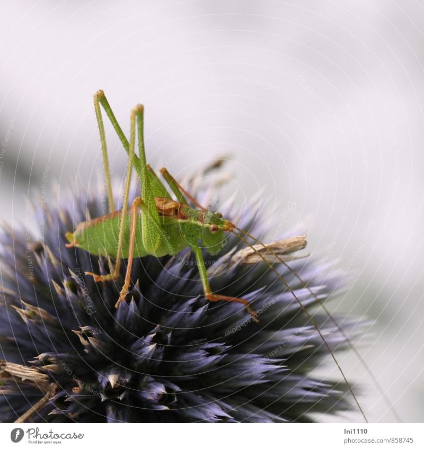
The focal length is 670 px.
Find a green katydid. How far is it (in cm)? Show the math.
Pixel: (169, 225)
Opposite edges: (95, 111), (389, 403)
Apparent size = √((389 - 95)² + (403 - 111)²) = 414 px
Real size ≈ 4.0 cm
Distance = focal length × real size / apparent size = 670 × 4.0 / 414 = 6.5 cm
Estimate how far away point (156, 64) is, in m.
0.08
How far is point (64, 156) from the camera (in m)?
0.08
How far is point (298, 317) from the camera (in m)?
0.07
